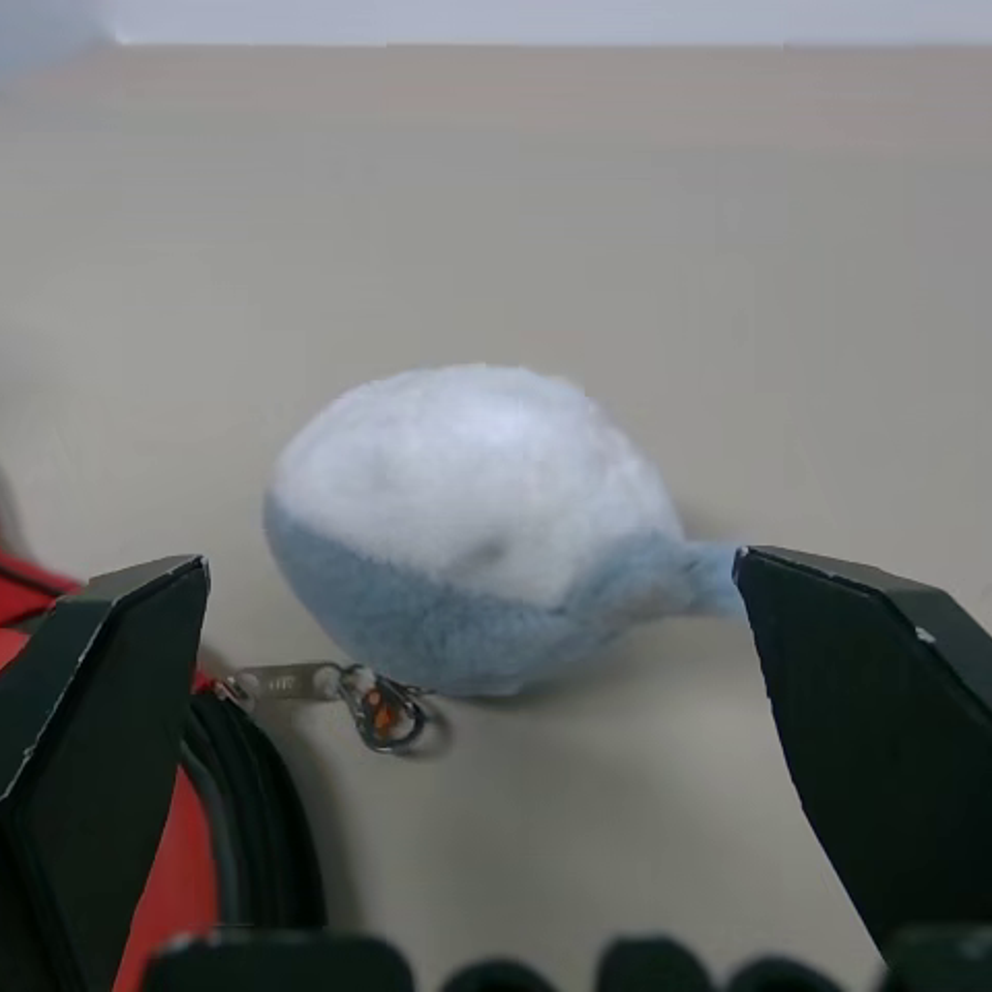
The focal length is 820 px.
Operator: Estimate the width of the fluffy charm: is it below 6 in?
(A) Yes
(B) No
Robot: (A)
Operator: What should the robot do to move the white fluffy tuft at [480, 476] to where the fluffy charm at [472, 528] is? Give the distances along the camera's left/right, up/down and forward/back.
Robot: left by 0.1 in, down by 0.3 in, back by 0.1 in
